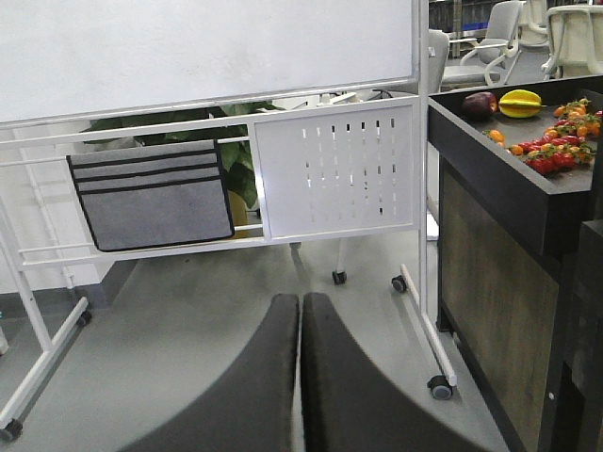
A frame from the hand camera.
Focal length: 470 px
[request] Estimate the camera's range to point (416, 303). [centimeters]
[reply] 153.3 centimeters
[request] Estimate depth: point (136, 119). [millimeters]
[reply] 1312 millimeters
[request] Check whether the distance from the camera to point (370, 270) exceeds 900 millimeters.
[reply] yep
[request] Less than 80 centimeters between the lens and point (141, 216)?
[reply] nope
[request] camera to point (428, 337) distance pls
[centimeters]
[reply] 139.4 centimeters
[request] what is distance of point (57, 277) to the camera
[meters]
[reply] 1.791 meters
